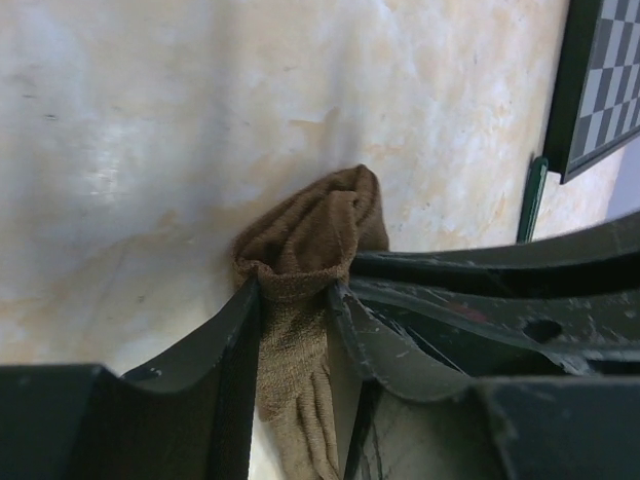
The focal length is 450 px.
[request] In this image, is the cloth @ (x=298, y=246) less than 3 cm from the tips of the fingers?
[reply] yes
